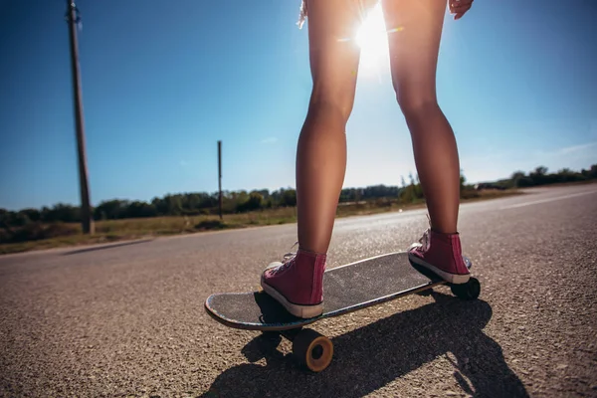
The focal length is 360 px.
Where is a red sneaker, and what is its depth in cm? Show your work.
Position in the image: (297, 283)
Opposite edges: (285, 256), (313, 316)
Size in pixels = √((313 - 285)² + (316 - 256)²) = 66 px
Physical size ≈ 15.5 cm
Depth = focal length × physical size / size in pixels = 360 × 15.5 / 66 = 84.5 cm
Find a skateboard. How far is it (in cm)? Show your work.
Position in the image: (336, 301)
Opposite edges: (215, 319), (470, 268)
Size in pixels = √((470 - 215)² + (319 - 268)²) = 260 px
Physical size ≈ 65.9 cm
Depth = focal length × physical size / size in pixels = 360 × 65.9 / 260 = 91.2 cm
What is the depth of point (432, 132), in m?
1.01
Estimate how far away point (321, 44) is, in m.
0.94
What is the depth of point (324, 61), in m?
0.93
